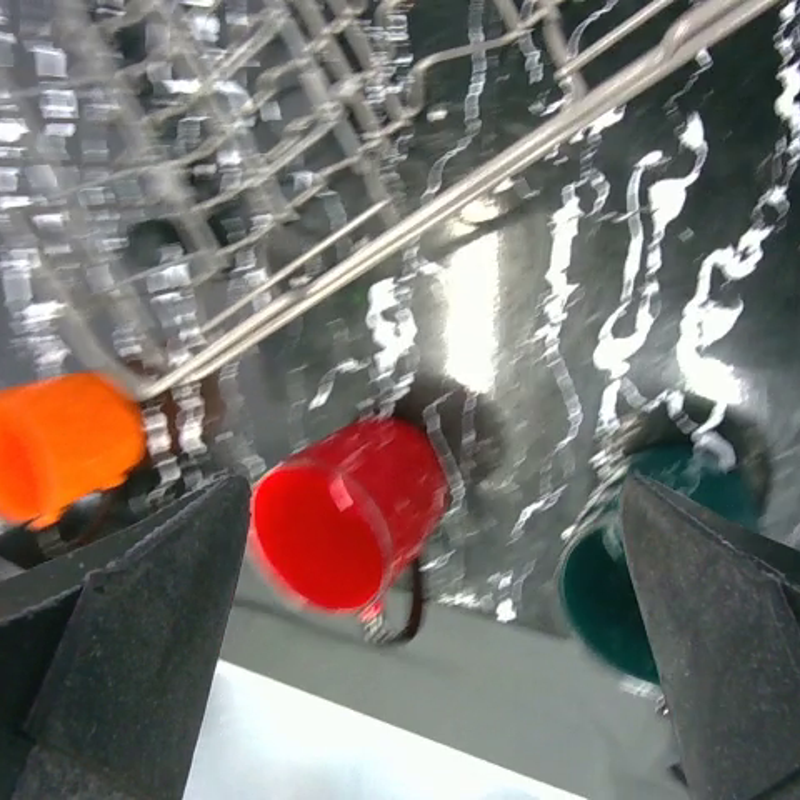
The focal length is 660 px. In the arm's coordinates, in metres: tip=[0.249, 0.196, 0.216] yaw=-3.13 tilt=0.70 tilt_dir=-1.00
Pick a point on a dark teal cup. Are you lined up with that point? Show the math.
Dark teal cup: at (597, 599)
Spot straight below the gripper: (604, 334)
Error right in the picture ≈ 0.015 m
Error up in the picture ≈ -0.116 m
Picture right, in the arm's axes = (cos(yaw), sin(yaw)) = (cos(-3.13), sin(-3.13)) = (-1.000, -0.012)
Picture up, in the arm's axes = (-sin(yaw), cos(yaw)) = (0.012, -1.000)
Move = error right · picture right + error up · picture up = 0.015 · (-1.000, -0.012) + (-0.116) · (0.012, -1.000) = (-0.016, 0.116) m
Goal = tip + move = (0.249, 0.196) + (-0.016, 0.116) = (0.233, 0.312) m
Length of the move = √((-0.016)² + 0.116²) = 0.117 m
Lined up (within 0.02 m)? 0.117 ≥ 0.02, so no
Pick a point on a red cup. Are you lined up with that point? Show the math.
Red cup: at (379, 475)
Spot straight below the gripper: (604, 334)
Error right in the picture ≈ -0.100 m
Error up in the picture ≈ -0.070 m
Picture right, in the arm's axes = (cos(yaw), sin(yaw)) = (cos(-3.13), sin(-3.13)) = (-1.000, -0.012)
Picture up, in the arm's axes = (-sin(yaw), cos(yaw)) = (0.012, -1.000)
Move = error right · picture right + error up · picture up = -0.100 · (-1.000, -0.012) + (-0.070) · (0.012, -1.000) = (0.099, 0.071) m
Goal = tip + move = (0.249, 0.196) + (0.099, 0.071) = (0.348, 0.267) m
Length of the move = √(0.099² + 0.071²) = 0.122 m
Lined up (within 0.02 m)? 0.122 ≥ 0.02, so no
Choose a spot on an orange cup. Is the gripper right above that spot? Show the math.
Orange cup: at (39, 445)
Spot straight below the gripper: (604, 334)
Error right in the picture ≈ -0.335 m
Error up in the picture ≈ -0.080 m
Picture right, in the arm's axes = (cos(yaw), sin(yaw)) = (cos(-3.13), sin(-3.13)) = (-1.000, -0.012)
Picture up, in the arm's axes = (-sin(yaw), cos(yaw)) = (0.012, -1.000)
Move = error right · picture right + error up · picture up = -0.335 · (-1.000, -0.012) + (-0.080) · (0.012, -1.000) = (0.334, 0.084) m
Goal = tip + move = (0.249, 0.196) + (0.334, 0.084) = (0.583, 0.280) m
Length of the move = √(0.334² + 0.084²) = 0.344 m
Lined up (within 0.02 m)? 0.344 ≥ 0.02, so no
